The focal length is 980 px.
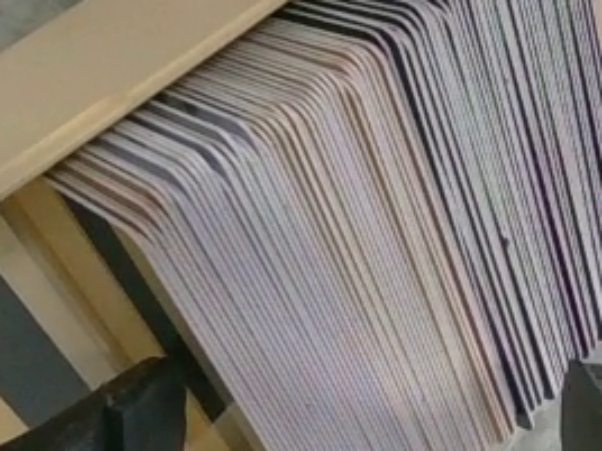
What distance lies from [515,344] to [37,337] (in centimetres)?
8.4

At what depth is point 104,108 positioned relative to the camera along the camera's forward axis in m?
0.128

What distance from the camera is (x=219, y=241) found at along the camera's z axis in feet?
0.417

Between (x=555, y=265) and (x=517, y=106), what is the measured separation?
3.3 cm

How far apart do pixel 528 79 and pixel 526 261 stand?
3.2 centimetres

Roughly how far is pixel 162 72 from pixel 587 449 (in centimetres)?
7.3

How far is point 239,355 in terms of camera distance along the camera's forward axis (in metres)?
0.135

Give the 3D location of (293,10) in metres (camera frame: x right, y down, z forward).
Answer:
(-0.001, -0.030, 0.140)

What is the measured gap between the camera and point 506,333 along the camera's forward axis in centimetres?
16.4

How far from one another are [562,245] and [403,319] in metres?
0.035

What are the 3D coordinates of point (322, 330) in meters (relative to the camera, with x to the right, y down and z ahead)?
(0.003, 0.015, 0.142)

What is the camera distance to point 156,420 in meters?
0.139

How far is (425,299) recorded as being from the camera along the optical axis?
150mm

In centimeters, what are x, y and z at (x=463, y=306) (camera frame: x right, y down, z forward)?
(2.7, 1.3, 15.5)

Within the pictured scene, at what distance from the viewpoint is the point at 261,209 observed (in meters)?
0.129

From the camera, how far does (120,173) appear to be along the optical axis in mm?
125

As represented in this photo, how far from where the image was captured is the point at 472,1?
13.7 cm

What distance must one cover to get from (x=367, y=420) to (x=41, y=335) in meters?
0.062
